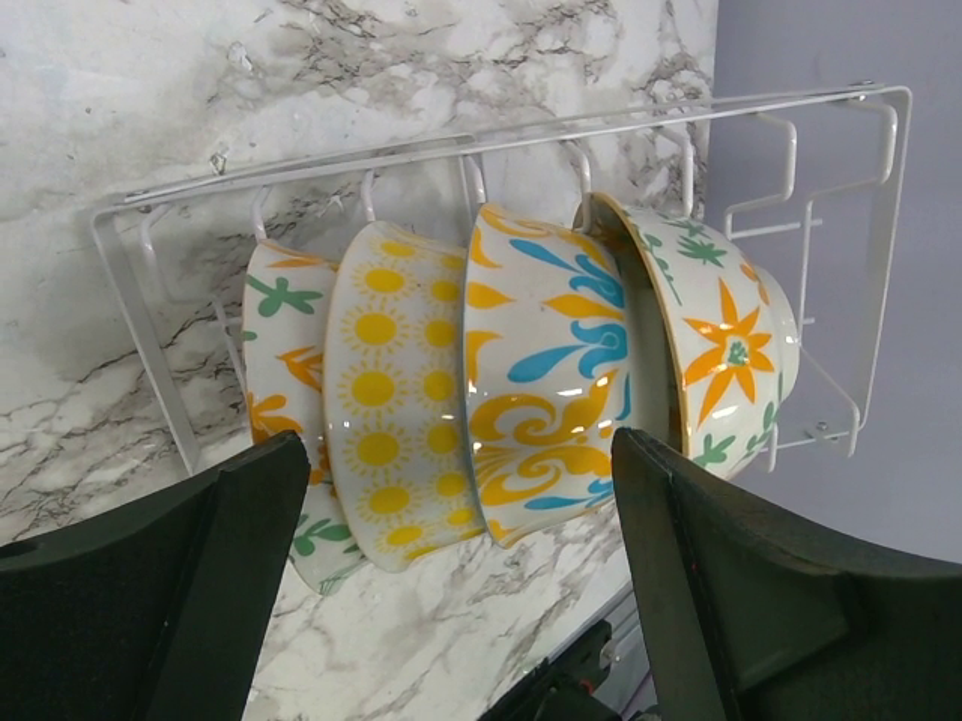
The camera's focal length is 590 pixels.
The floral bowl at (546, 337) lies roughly 3.6 cm from the fingertips.
